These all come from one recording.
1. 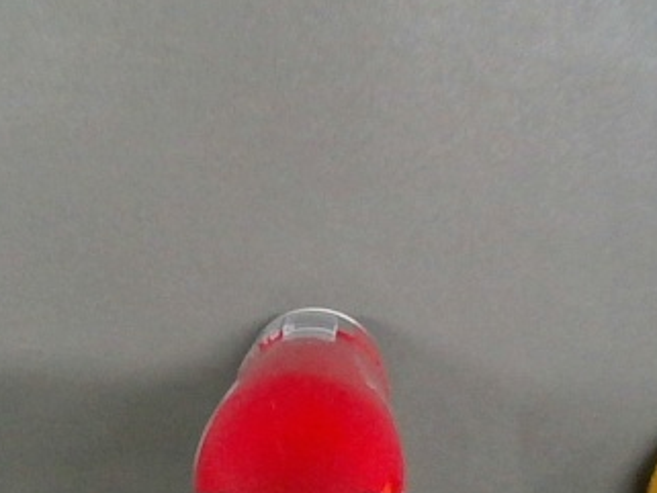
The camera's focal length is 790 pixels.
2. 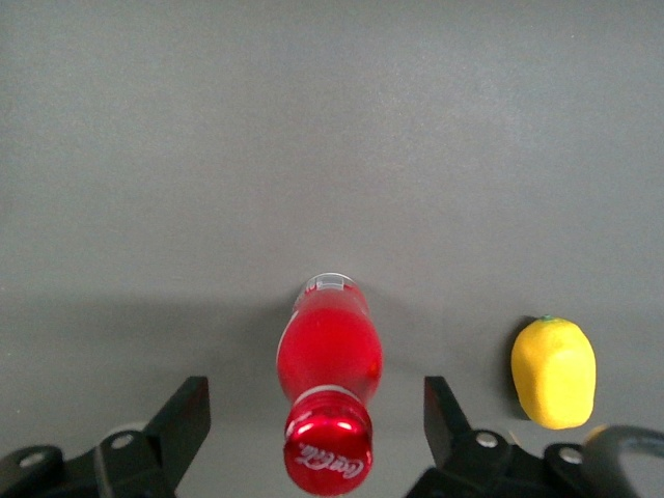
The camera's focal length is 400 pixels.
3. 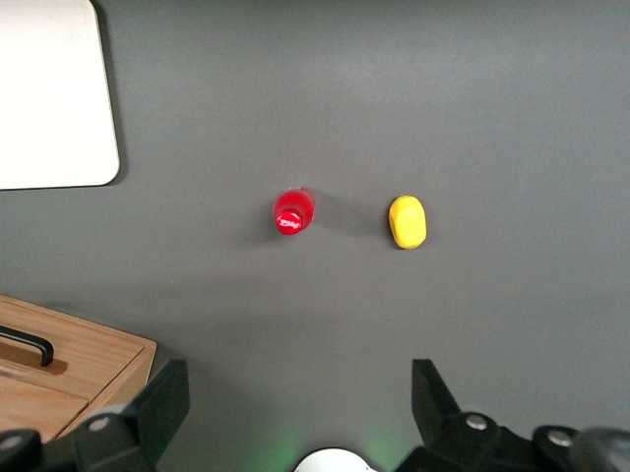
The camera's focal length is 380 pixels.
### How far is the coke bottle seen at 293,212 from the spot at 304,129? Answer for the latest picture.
18.4 cm

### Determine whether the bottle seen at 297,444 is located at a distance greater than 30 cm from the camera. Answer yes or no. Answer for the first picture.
No

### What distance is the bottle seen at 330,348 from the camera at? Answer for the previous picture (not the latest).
16.6 cm

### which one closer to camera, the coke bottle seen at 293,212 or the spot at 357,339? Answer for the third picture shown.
The coke bottle seen at 293,212

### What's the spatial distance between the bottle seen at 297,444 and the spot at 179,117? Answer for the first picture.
18.0 cm

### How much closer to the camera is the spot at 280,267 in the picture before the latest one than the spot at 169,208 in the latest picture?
29.1 cm

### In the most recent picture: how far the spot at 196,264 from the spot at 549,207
56.8 cm

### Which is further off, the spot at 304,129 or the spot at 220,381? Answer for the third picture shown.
The spot at 220,381

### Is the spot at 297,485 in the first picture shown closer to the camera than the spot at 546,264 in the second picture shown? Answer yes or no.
Yes

